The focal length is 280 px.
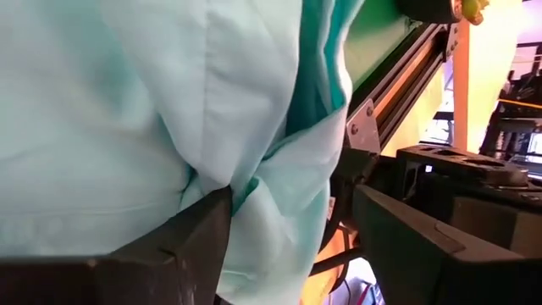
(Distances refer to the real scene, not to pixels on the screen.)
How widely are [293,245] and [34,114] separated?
0.367ft

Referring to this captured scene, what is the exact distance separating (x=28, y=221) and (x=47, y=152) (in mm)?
28

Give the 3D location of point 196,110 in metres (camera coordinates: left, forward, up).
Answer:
(0.025, 0.094, 0.015)

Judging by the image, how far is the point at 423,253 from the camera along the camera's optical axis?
6.9 centimetres

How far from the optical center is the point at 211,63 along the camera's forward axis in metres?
0.091

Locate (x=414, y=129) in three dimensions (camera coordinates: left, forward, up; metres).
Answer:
(-0.196, 0.373, 0.033)

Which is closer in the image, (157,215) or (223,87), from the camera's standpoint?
(223,87)

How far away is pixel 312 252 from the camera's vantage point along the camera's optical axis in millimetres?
123

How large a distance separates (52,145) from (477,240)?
0.138 metres

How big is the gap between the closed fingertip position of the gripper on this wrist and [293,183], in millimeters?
7

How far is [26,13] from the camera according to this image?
0.093 m

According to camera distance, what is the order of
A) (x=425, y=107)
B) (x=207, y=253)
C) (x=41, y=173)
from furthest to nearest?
(x=425, y=107)
(x=41, y=173)
(x=207, y=253)

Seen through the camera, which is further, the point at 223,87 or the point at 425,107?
the point at 425,107

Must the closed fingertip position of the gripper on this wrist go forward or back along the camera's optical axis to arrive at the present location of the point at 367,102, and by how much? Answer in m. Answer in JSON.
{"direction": "forward", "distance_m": 0.138}

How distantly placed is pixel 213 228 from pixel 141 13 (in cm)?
6.8

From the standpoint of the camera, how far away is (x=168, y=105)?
0.092 metres

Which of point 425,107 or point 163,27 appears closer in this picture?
point 163,27

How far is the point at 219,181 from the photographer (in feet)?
0.337

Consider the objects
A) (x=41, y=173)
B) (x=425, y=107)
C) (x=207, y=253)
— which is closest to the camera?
(x=207, y=253)

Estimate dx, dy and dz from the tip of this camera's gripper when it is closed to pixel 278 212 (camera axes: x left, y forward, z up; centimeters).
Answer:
(0.8, 0.3, -0.5)

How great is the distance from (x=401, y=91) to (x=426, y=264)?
0.984ft

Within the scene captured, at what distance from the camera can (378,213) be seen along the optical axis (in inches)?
3.48

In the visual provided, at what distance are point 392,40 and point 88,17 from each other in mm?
305

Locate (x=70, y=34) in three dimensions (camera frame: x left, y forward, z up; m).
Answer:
(0.075, 0.102, 0.045)

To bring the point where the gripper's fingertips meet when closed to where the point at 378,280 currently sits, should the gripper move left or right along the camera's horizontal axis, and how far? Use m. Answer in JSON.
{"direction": "right", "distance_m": 0.026}

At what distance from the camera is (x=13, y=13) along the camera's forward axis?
0.091 meters

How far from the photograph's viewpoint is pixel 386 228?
8.5 cm
